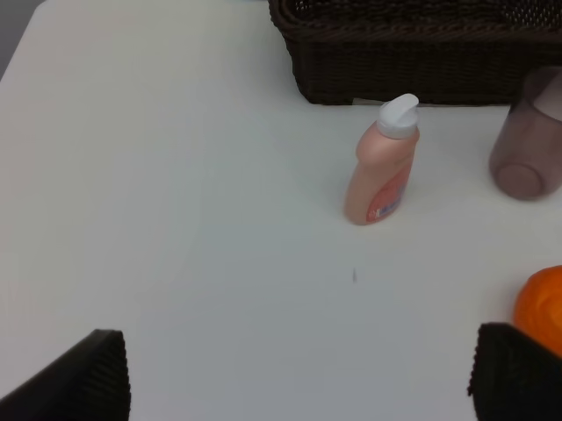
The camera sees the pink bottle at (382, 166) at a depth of 0.41 metres.
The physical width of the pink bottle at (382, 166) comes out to 0.05 metres.
